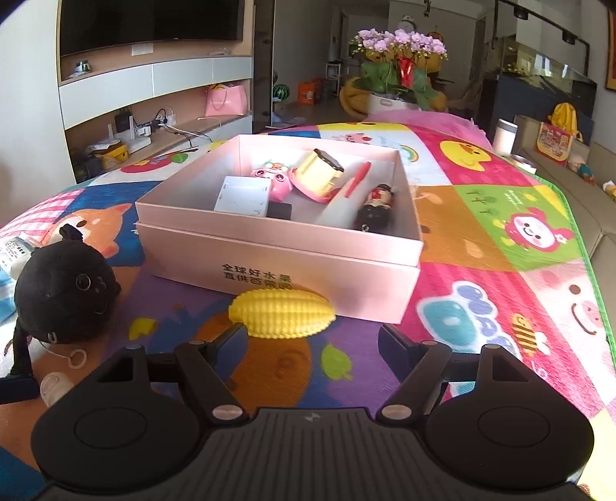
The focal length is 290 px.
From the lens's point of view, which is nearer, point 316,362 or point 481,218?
point 316,362

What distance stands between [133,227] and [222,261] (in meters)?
0.170

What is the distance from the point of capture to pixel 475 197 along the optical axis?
0.388m

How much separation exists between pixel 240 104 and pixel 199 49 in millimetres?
598

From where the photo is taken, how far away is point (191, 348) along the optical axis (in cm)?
8.5

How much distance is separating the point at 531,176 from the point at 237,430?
2.071ft

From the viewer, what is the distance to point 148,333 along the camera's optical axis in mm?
172

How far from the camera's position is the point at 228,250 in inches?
7.04

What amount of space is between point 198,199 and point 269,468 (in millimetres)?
260

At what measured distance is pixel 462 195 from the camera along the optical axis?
39.3cm

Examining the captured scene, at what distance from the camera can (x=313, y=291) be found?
0.608ft

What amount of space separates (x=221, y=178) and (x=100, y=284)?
0.616 feet

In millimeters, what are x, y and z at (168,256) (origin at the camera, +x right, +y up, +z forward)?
(-107, 3, 195)

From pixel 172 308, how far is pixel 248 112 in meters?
2.379

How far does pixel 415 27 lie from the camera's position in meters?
3.841

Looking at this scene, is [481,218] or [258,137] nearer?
[258,137]

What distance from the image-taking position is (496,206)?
1.221 feet

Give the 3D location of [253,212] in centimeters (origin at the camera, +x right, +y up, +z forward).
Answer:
(-5.2, 4.3, 25.2)

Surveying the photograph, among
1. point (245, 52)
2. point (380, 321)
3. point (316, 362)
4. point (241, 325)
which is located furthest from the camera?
point (245, 52)

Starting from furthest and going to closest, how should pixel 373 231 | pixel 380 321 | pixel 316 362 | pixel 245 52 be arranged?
1. pixel 245 52
2. pixel 373 231
3. pixel 380 321
4. pixel 316 362

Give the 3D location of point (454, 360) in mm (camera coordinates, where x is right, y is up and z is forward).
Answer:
(45, -32, 79)

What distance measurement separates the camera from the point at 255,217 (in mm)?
164
